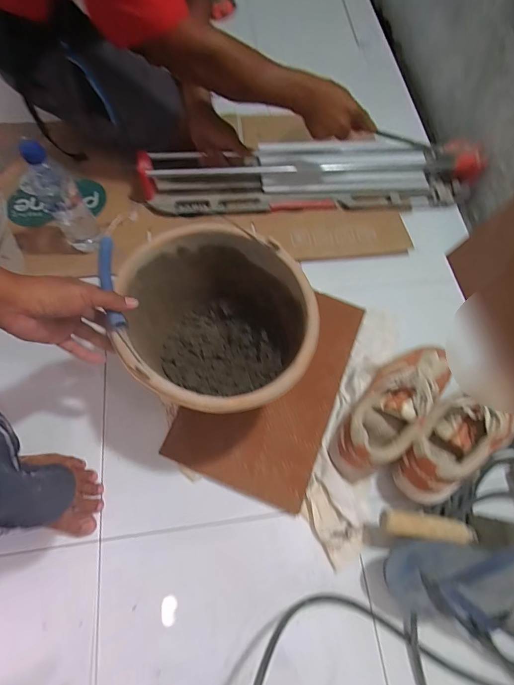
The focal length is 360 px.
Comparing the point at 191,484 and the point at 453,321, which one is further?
the point at 453,321

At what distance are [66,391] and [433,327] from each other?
0.736 meters

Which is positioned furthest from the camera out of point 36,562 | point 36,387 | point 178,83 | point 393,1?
point 393,1

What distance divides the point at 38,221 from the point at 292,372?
699mm

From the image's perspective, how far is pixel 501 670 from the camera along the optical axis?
0.509m

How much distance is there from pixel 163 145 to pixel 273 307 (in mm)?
463

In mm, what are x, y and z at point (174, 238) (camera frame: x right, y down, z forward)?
(-120, -151, 524)

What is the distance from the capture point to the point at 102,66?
0.797m

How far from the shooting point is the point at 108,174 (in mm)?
848

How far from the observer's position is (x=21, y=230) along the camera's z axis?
0.769 meters

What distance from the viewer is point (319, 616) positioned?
0.539 meters

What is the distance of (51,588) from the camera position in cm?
53.5

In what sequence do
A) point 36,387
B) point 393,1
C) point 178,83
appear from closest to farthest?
point 36,387
point 178,83
point 393,1

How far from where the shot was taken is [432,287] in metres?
0.765

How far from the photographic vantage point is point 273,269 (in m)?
0.535

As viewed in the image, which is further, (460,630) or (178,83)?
(178,83)

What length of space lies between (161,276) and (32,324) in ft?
0.655

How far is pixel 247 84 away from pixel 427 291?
1.850 feet

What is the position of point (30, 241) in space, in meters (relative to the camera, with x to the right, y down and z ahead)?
(-0.478, -0.213, 0.755)

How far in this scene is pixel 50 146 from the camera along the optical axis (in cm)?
82.3

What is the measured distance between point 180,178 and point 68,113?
10.82 inches

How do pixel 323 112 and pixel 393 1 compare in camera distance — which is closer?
pixel 323 112

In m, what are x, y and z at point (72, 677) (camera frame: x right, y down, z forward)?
(-0.255, 0.463, 0.495)
